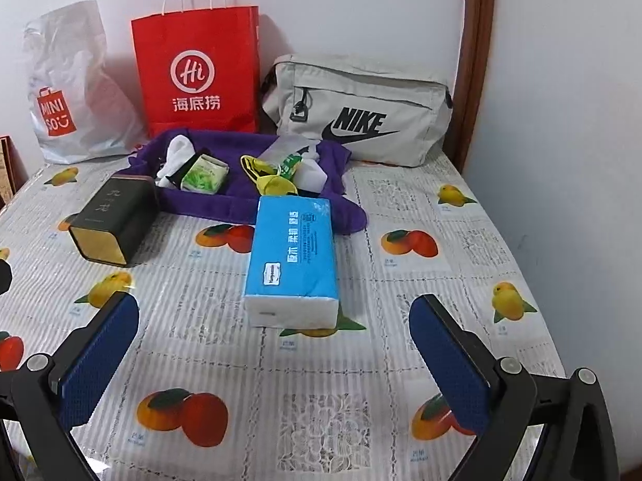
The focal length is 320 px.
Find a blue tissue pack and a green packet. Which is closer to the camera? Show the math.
Blue tissue pack: at (292, 270), depth ≈ 29.8 cm
Green packet: at (205, 176), depth ≈ 48.1 cm
Depths: 29.8 < 48.1
Answer: blue tissue pack
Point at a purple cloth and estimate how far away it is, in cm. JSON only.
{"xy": [237, 200], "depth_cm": 42.6}
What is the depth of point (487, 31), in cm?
53.0
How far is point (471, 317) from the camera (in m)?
0.303
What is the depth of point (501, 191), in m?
0.577
